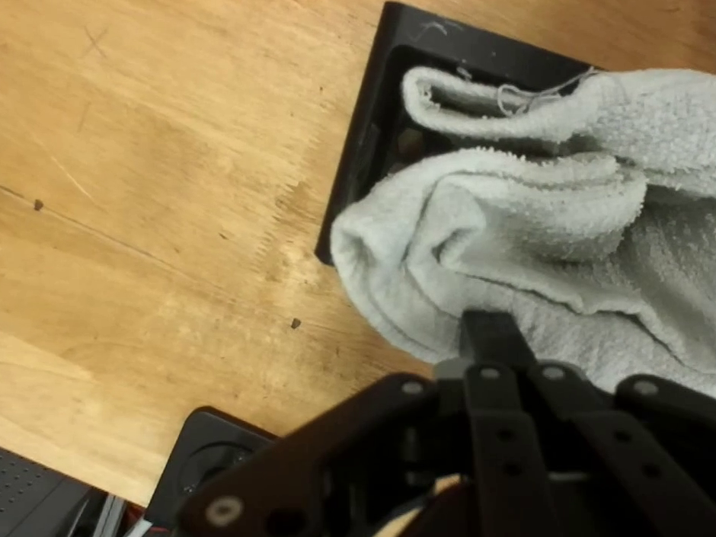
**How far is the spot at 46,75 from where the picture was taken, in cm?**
Depth: 29.9 cm.

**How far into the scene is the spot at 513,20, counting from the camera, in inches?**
About 10.9 in.

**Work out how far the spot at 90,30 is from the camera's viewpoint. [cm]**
Around 29.3 cm.

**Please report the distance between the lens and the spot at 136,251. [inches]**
About 12.4 in from the camera.

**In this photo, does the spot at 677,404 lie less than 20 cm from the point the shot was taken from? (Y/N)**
Y

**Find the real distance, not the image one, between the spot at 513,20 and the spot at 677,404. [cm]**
Estimated: 22.6 cm.

